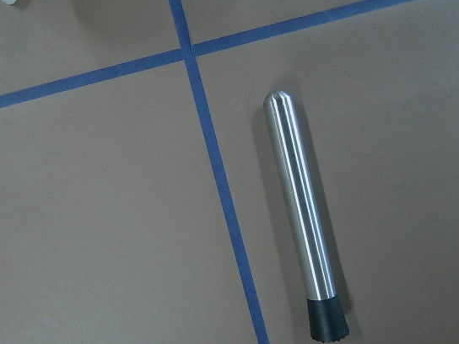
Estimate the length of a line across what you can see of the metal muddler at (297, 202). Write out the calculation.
Physical span ≈ 20.7 cm
Edge pixels: (271, 92), (331, 341)
Span in the image = sqrt((331 - 271)^2 + (341 - 92)^2) = 256 px
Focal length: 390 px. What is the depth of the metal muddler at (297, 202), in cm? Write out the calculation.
Depth = focal length * physical span / span in the image = 390 * 20.7 / 256 = 31.5 cm
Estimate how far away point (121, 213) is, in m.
0.334
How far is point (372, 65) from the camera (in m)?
0.327
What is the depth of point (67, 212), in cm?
33.3
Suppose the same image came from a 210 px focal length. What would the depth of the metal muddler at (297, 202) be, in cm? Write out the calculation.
Depth = focal length * physical span / span in the image = 210 * 20.7 / 256 = 17.0 cm
